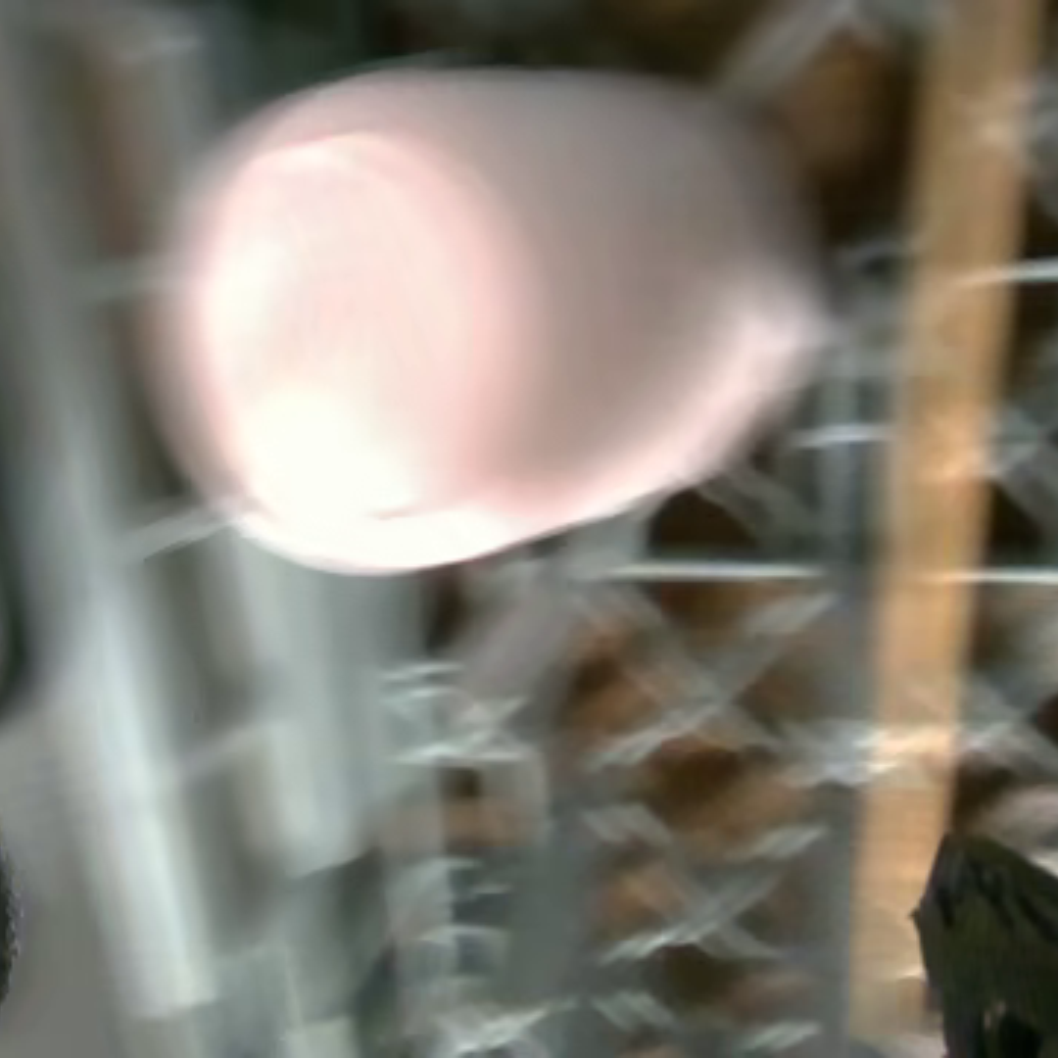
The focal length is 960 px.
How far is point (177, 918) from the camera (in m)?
0.154
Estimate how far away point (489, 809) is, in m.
0.245
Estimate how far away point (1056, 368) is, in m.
0.168
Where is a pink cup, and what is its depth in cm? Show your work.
Position in the image: (489, 318)
Opposite edges: (408, 71), (540, 532)
Size in the image = √((540 - 408)² + (532 - 71)²) = 480 px
Actual size ≈ 5.5 cm
Distance from the camera = focal length · actual size / size in the image = 960 · 5.5 / 480 = 11.0 cm
